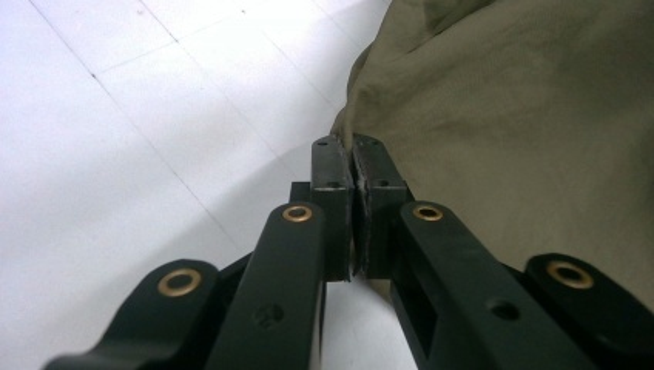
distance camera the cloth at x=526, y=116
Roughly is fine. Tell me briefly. Depth: 0.14 metres.
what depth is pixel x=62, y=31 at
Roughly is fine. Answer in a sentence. Pixel x=62, y=31 sits about 0.12 metres away.
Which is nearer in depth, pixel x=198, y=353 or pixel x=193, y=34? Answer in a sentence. Pixel x=198, y=353 is in front.
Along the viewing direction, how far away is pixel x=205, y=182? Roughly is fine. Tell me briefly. Estimated at 0.11 metres.
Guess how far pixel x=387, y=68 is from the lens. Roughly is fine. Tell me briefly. Around 0.12 metres.
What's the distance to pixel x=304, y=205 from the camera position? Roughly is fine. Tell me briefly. Roughly 0.08 metres.
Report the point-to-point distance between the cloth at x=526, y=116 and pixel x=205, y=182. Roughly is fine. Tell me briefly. Somewhere around 0.13 metres.
